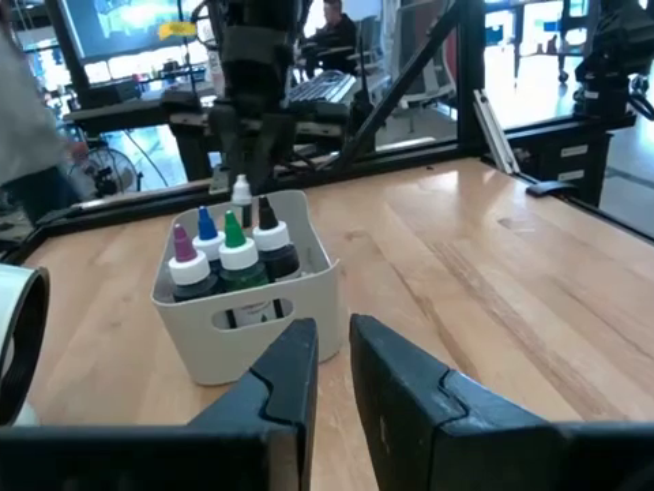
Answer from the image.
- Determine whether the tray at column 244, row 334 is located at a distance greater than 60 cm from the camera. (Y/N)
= N
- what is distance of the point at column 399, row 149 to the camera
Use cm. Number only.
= 80.0
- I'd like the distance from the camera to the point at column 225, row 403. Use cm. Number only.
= 6.3
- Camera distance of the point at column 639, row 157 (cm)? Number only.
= 322.0
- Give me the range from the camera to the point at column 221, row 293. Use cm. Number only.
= 31.6
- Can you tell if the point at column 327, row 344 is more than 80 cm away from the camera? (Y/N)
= N
